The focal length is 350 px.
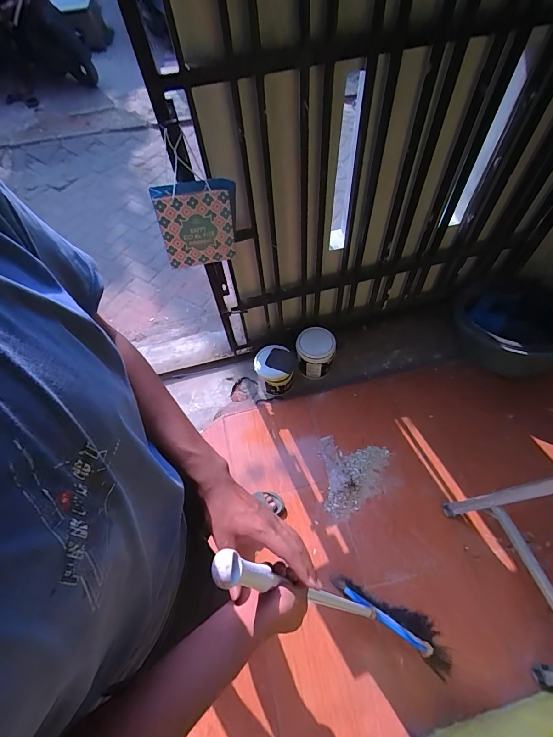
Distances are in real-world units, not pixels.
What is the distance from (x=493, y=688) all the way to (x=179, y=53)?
183.9 cm

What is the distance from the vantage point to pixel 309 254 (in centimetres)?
141.6

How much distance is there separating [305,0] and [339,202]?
6.636ft

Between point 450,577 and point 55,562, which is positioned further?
point 450,577

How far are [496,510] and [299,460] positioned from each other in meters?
0.727

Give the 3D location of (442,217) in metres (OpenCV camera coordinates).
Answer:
(0.779, -0.708, 1.657)

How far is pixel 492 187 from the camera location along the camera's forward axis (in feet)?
5.106

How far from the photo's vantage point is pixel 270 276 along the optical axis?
1.425 meters

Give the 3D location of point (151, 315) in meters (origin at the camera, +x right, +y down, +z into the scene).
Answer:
(-0.701, -0.301, 1.992)

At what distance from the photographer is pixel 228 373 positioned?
1791 mm

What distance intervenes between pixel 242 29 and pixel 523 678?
1.797m

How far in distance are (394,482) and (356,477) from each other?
161 millimetres

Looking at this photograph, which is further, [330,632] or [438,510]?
[438,510]

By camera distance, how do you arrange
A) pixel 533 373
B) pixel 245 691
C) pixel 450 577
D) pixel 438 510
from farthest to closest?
pixel 533 373 > pixel 438 510 > pixel 450 577 > pixel 245 691

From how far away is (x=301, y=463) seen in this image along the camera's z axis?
152.2cm

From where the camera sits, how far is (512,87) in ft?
4.443

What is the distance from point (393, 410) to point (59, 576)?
59.73 inches

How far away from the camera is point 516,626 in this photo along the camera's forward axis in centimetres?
111.9

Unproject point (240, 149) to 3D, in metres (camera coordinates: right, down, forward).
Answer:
(-0.096, -0.590, 0.954)

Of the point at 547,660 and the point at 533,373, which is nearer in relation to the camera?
the point at 547,660

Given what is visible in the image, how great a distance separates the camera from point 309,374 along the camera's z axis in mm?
1725

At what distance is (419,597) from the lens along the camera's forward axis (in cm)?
123.8

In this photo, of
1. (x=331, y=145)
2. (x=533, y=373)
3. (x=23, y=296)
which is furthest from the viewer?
(x=533, y=373)
